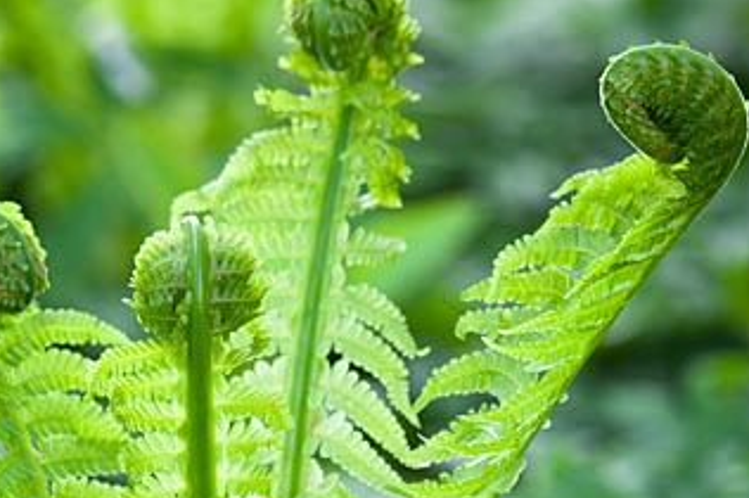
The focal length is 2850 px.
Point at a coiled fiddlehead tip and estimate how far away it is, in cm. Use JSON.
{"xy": [679, 112], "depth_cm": 76.2}
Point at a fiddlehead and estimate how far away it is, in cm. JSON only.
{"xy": [316, 352], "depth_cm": 83.1}
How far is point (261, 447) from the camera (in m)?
0.82
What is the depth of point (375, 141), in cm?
82.9
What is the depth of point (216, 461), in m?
0.80
